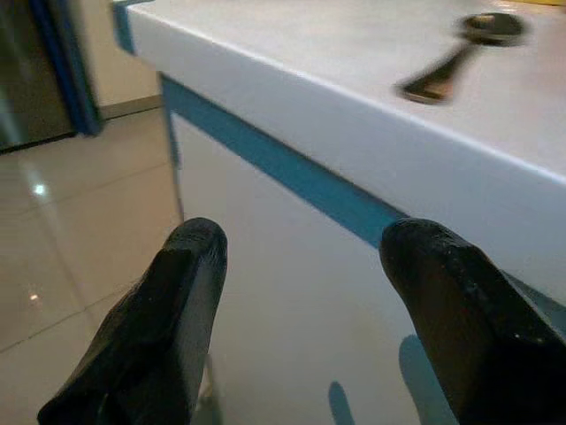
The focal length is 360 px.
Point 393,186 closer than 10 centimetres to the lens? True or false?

false

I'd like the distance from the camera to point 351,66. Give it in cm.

approx. 17.9 centimetres

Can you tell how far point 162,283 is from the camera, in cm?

approx. 6.7 centimetres

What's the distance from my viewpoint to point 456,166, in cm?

approx. 12.5 centimetres

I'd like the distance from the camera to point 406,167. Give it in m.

approx. 0.140 metres

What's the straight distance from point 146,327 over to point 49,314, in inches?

approx. 45.2 inches

